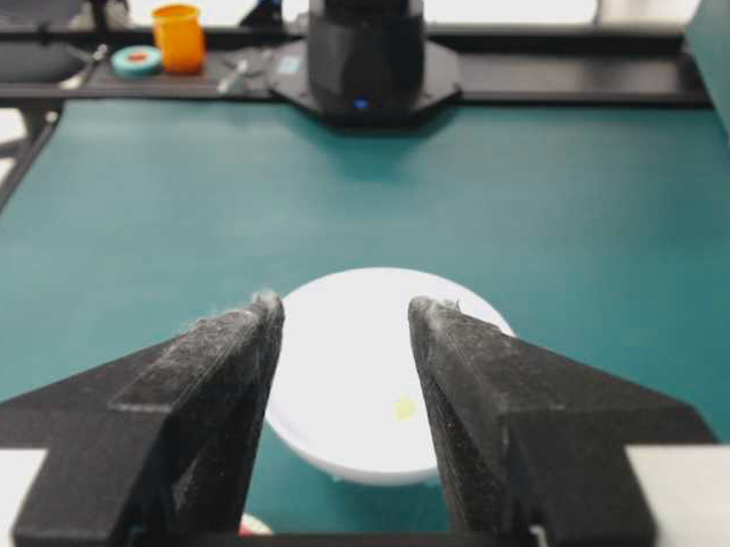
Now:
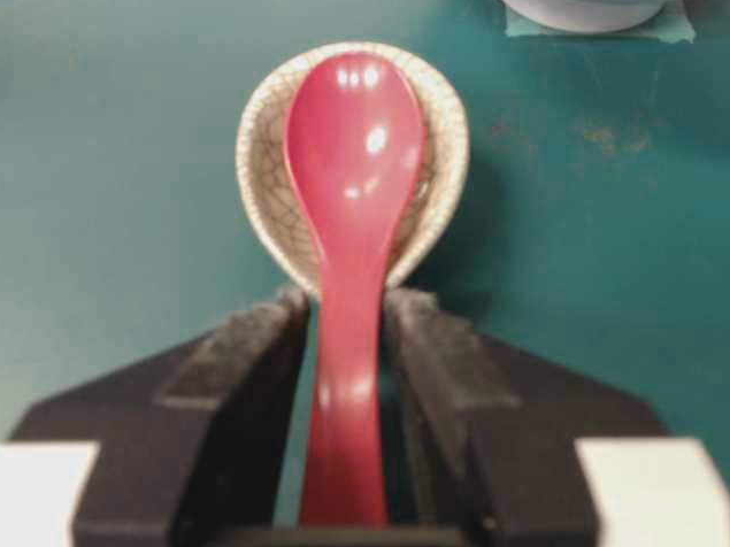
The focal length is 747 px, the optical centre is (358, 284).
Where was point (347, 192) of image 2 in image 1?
out of view
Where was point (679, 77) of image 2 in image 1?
[433, 513]
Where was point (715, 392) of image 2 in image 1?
out of view
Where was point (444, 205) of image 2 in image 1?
out of view
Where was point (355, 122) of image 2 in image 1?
out of view
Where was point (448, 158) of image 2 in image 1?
out of view
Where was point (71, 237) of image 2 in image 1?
out of view
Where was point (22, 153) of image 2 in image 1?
out of view
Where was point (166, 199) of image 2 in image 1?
out of view
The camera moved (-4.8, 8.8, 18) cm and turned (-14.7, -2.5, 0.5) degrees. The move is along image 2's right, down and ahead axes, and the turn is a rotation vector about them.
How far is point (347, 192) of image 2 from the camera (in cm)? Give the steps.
In image 1: out of view, so can't triangulate
Estimated depth ≈ 20.0 cm
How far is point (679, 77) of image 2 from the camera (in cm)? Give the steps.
In image 1: (433, 513)
Lens distortion: small
Without the rotation = (433, 513) rotated by (14.7, 2.5, -0.5) degrees = (463, 314)
Disparity in y = 314 - 77 = 237 px
Pixels from centre = 314 - 284 = 30 px
Depth = (focal length * move down - pixels from centre * move ahead) / disparity = (747 * 8.8 - 30 * 18) / 237 = (6573.6 - 540) / 237 = 6033.6 / 237 = 25.5 cm
